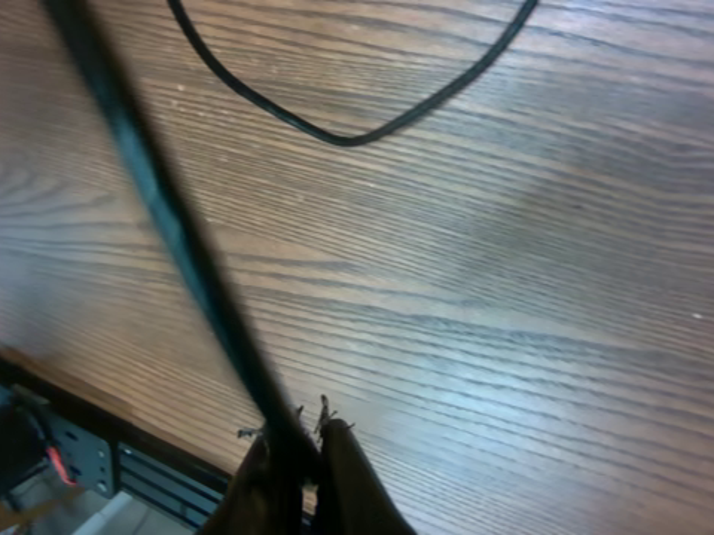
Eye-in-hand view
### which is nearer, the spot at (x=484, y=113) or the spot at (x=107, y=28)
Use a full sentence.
For the spot at (x=484, y=113) versus the spot at (x=107, y=28), closer to the camera is the spot at (x=484, y=113).

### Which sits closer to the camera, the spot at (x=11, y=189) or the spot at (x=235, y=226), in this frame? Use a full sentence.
Comparing the spot at (x=11, y=189) with the spot at (x=235, y=226), the nearer to the camera is the spot at (x=235, y=226).

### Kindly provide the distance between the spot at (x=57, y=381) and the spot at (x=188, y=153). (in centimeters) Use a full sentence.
The spot at (x=188, y=153) lies at a distance from the spot at (x=57, y=381) of about 28.4 centimeters.

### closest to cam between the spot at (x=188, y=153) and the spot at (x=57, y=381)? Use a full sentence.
Of the spot at (x=57, y=381) and the spot at (x=188, y=153), the one nearer the lens is the spot at (x=188, y=153).

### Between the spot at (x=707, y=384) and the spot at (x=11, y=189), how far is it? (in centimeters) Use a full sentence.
The 3D distance between the spot at (x=11, y=189) and the spot at (x=707, y=384) comes to 47.1 centimeters.

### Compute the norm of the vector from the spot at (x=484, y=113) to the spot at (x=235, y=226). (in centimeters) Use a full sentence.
In the real scene, the spot at (x=484, y=113) and the spot at (x=235, y=226) are separated by 15.7 centimeters, point to point.

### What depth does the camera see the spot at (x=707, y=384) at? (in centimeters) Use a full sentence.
The spot at (x=707, y=384) appears at a camera distance of 22.7 centimeters.

